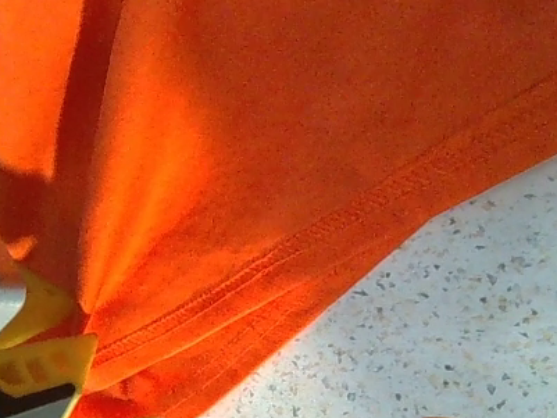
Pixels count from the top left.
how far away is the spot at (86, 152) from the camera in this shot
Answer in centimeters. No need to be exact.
25 centimeters.

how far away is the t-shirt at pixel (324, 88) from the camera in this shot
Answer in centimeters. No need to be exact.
19 centimeters.

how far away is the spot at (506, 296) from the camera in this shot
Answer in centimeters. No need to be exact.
16 centimeters.

